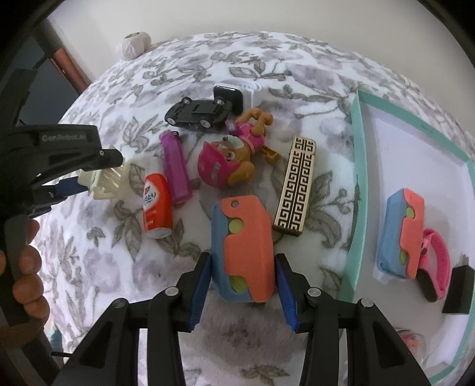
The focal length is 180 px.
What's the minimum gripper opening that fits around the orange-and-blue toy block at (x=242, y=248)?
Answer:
40 millimetres
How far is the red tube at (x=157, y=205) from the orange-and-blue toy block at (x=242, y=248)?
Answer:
74 millimetres
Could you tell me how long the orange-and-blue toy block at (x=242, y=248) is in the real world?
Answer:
68 millimetres
